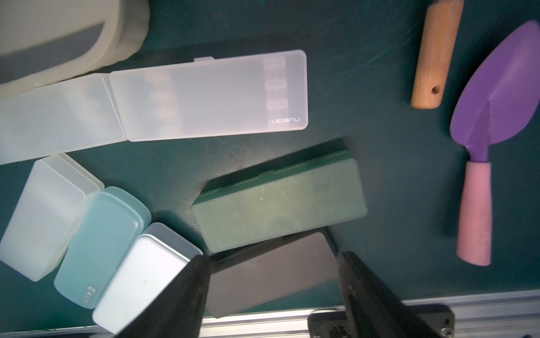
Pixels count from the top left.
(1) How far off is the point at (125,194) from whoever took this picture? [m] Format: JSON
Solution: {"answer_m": 0.251}
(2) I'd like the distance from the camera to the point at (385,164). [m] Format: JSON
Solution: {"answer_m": 0.216}
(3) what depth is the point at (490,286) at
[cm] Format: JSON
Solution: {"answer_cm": 25.1}
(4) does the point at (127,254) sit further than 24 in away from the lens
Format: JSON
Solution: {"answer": false}
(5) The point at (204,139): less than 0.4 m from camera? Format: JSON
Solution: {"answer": true}
